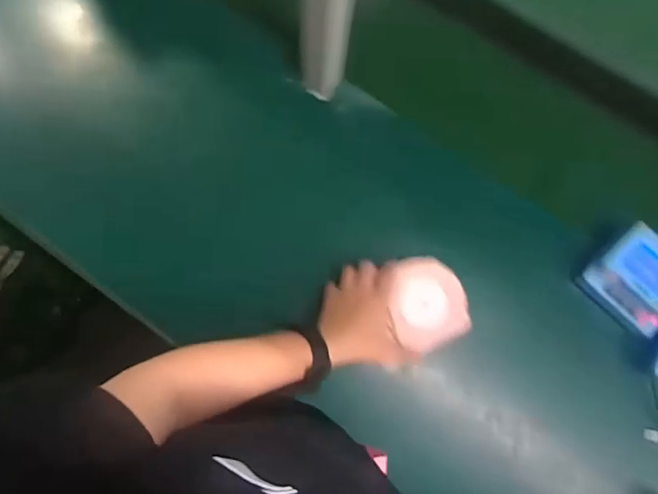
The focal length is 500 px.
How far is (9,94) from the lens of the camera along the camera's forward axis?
768mm

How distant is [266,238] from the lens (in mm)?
971

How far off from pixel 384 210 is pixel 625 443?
47.8cm

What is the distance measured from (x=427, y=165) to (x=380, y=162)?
0.086m

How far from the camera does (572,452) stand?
65.4 centimetres

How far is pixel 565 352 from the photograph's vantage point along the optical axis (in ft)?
2.271

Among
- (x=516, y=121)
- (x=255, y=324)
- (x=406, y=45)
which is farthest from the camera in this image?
(x=255, y=324)

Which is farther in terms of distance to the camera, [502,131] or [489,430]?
[502,131]

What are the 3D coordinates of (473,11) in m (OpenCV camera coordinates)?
(0.211, -0.351, 0.794)

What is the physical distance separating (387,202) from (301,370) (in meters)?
0.453

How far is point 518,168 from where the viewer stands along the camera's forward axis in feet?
2.474

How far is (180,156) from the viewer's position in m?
0.932

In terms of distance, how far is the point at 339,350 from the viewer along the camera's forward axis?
24.54 inches

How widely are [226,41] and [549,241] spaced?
24.55 inches

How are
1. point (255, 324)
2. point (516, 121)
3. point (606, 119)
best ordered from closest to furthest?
point (606, 119)
point (516, 121)
point (255, 324)

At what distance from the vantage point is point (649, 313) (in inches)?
25.84

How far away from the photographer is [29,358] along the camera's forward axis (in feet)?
4.756

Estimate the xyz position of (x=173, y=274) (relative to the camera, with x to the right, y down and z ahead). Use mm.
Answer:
(-305, 55, 955)

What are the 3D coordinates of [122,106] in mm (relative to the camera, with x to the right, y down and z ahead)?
(-368, -248, 869)

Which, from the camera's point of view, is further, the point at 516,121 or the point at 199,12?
the point at 199,12

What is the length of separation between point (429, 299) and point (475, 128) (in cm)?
31.1

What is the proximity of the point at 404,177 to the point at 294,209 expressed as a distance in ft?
0.705

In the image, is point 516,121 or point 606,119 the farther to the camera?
point 516,121
